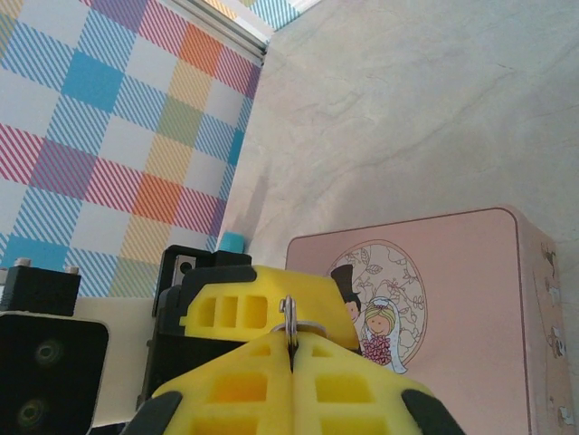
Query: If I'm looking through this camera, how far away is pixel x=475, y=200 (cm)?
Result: 35.0 cm
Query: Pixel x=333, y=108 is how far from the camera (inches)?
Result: 22.1 in
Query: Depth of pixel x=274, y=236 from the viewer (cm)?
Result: 59.2 cm
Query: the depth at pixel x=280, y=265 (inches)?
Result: 22.0 in
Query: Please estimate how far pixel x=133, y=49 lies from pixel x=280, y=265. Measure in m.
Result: 0.529 m
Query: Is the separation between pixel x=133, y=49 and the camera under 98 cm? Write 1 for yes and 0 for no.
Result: 1
